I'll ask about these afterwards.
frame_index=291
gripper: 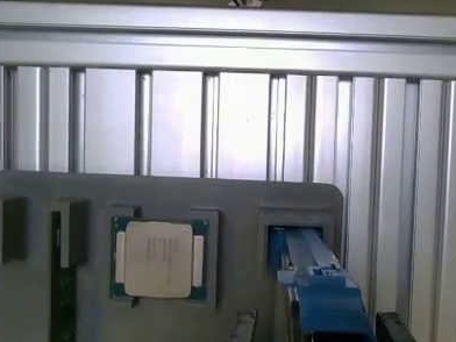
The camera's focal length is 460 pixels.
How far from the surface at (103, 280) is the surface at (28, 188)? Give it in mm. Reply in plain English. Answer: 69 millimeters or so.
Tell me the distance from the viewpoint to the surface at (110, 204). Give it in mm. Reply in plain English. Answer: Around 270 millimeters.
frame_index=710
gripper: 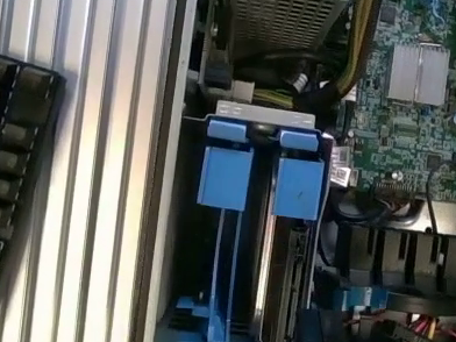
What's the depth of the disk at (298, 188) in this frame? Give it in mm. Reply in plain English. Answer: It's 205 millimeters away.
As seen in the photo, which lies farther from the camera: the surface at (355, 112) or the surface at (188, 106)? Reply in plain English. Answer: The farther one is the surface at (355, 112).
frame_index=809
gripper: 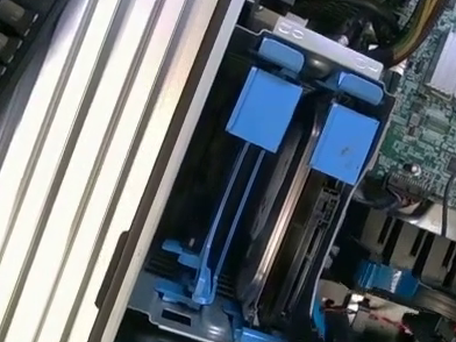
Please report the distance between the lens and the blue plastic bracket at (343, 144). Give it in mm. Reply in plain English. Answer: It's roughly 172 millimeters from the lens.
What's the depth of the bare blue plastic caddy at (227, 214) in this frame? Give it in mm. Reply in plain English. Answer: 209 millimeters from the camera.
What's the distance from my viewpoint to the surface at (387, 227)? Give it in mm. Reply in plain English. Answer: About 242 millimeters.
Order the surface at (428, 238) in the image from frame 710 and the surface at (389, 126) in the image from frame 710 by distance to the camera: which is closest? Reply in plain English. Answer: Going with the surface at (428, 238) in the image from frame 710.
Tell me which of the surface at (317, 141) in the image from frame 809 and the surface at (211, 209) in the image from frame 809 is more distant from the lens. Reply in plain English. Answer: The surface at (211, 209) in the image from frame 809, it's more distant.
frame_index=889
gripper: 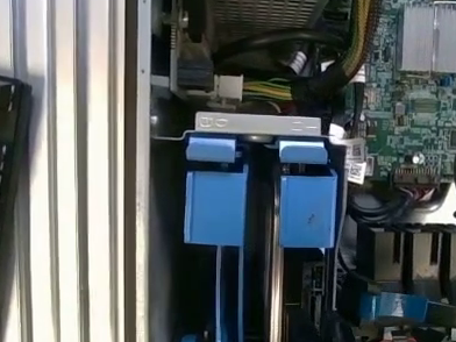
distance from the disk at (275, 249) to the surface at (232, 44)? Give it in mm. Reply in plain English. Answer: Straight line: 105 millimeters.
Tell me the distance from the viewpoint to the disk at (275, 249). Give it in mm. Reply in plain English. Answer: 172 millimeters or so.
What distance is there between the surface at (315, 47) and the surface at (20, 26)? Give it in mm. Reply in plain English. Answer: Best guess: 196 millimeters.
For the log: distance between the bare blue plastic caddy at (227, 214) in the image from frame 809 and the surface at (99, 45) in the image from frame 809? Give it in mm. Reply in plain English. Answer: 176 millimeters or so.
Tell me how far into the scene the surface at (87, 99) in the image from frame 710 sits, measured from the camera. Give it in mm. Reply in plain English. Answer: About 366 millimeters from the camera.
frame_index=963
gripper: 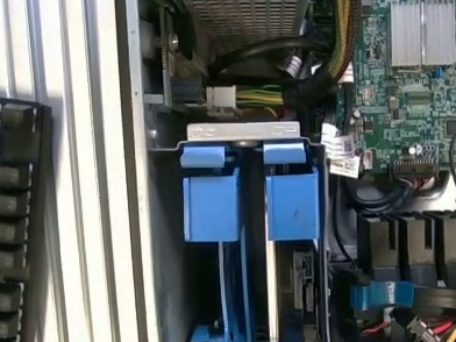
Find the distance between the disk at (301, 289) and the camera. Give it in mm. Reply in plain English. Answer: That's 190 millimeters.
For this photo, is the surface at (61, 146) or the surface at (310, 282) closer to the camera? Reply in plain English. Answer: The surface at (310, 282) is closer to the camera.
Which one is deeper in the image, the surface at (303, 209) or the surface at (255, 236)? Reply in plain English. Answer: Looks like the surface at (255, 236).
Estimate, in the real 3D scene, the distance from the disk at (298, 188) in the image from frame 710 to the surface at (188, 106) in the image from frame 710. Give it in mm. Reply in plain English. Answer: The distance is about 68 millimeters.
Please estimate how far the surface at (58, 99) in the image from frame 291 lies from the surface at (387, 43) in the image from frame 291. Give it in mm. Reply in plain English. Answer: My estimate is 197 millimeters.
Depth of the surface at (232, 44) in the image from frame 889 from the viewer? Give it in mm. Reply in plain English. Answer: I'd estimate 224 millimeters.
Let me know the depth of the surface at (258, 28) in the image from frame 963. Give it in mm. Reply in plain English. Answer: Around 236 millimeters.
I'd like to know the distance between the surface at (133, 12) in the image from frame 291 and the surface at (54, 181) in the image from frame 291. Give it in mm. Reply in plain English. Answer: I get 108 millimeters.
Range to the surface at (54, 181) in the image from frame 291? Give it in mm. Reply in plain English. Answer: It's roughly 276 millimeters from the lens.
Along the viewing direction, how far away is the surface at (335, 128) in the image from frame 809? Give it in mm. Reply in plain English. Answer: The surface at (335, 128) in the image from frame 809 sits about 171 millimeters away.
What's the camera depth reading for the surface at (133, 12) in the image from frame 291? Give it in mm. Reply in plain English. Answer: That's 275 millimeters.
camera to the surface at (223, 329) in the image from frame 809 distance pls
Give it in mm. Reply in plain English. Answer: Around 191 millimeters.
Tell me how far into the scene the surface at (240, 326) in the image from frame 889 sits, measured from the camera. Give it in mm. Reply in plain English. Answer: Looks like 211 millimeters.
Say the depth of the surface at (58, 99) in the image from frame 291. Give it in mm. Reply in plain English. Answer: 282 millimeters or so.
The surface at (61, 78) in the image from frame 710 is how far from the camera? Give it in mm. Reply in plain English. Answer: Roughly 350 millimeters from the viewpoint.
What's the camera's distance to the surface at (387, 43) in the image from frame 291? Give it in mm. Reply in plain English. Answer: 263 millimeters or so.
